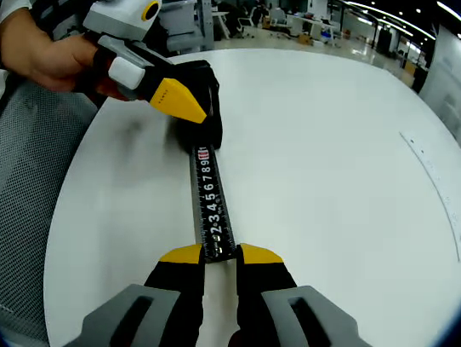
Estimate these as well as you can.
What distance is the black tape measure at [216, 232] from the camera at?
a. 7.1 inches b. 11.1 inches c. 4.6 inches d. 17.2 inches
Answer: c.
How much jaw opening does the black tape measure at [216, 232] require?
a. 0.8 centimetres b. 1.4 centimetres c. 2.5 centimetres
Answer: c.
